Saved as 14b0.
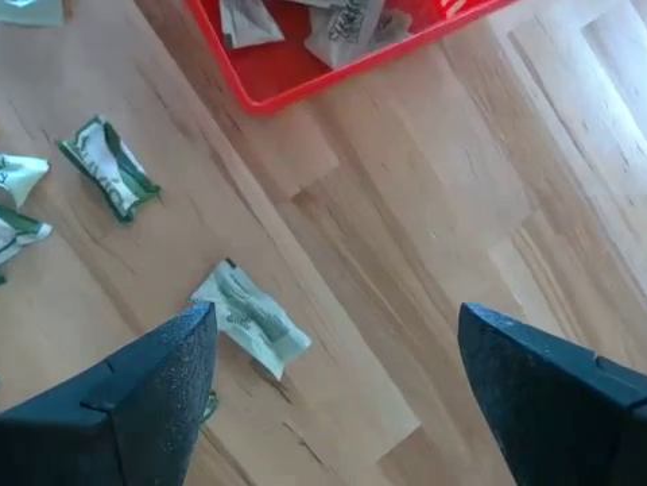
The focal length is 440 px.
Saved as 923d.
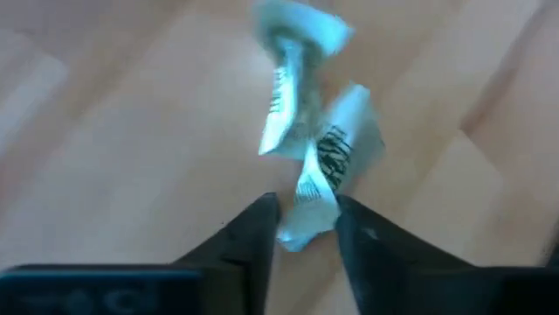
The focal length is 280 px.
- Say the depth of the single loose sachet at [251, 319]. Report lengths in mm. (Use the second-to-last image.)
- 222 mm.
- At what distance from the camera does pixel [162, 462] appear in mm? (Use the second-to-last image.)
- 74 mm.
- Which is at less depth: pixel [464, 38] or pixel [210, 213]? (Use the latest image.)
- Pixel [210, 213].
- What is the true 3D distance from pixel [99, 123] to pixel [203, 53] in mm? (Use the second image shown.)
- 37 mm.
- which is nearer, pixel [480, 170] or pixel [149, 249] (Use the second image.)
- Pixel [149, 249].
